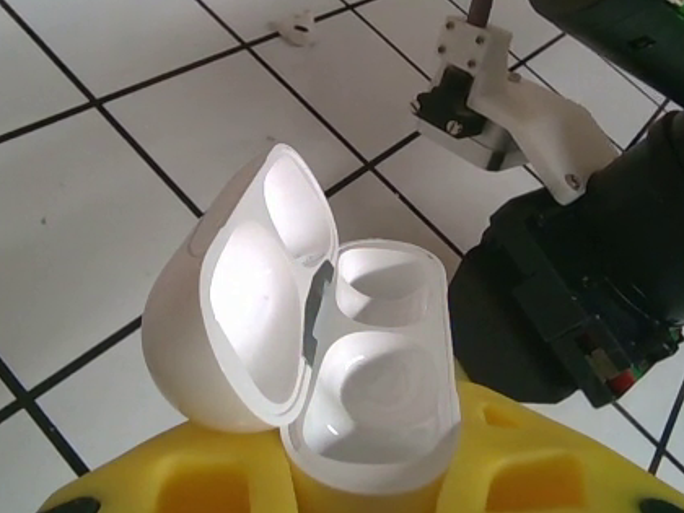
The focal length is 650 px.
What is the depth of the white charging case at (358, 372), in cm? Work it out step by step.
Actual size ≈ 3.8 cm
Opposite edges: (185, 242), (455, 445)
Size in the image = √((455 - 185)² + (445 - 242)²) = 338 px
Distance = focal length × actual size / size in the image = 650 × 3.8 / 338 = 7.3 cm
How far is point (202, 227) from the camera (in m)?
0.08
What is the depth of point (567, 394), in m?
0.22
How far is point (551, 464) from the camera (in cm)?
6.8
